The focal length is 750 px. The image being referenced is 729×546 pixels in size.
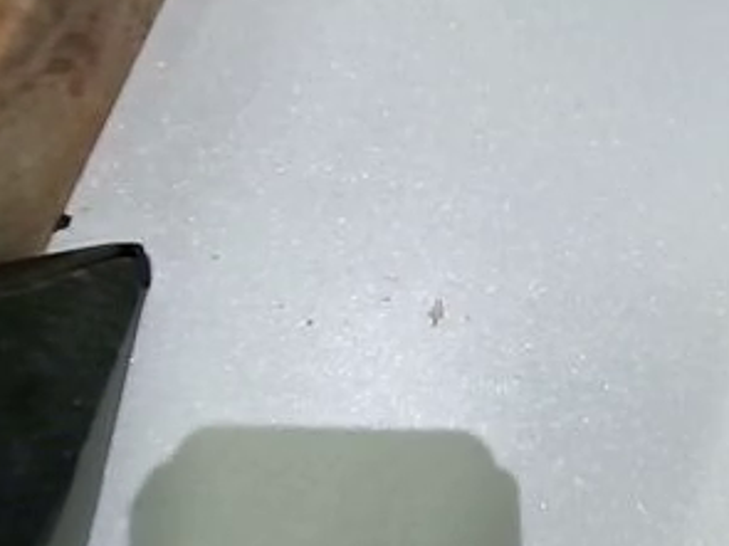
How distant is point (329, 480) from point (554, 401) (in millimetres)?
32

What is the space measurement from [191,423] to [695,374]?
6.9cm

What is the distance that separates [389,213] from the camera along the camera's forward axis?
111 millimetres

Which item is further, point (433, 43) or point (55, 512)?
point (433, 43)

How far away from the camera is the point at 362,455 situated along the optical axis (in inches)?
4.07

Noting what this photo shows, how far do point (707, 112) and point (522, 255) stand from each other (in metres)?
0.04

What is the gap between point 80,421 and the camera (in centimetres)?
8.8

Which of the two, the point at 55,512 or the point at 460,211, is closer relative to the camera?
the point at 55,512

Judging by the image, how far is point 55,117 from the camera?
111 millimetres

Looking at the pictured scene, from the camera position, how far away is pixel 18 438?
3.24 inches

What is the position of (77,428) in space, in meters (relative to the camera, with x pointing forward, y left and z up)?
(0.088, 0.029, -0.016)

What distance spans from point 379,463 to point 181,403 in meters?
0.03

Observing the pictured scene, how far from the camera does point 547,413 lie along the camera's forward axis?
0.336 feet

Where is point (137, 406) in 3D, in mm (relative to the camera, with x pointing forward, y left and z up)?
(107, 29, -17)

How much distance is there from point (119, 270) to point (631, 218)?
69mm

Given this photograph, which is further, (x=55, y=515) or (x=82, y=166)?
(x=82, y=166)

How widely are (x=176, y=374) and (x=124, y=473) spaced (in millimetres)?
13

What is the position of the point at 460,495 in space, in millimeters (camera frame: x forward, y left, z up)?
(101, -13, -29)

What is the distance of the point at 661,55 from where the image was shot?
0.11 m

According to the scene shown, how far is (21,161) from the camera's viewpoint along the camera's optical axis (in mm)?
108

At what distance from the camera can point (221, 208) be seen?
0.11 meters
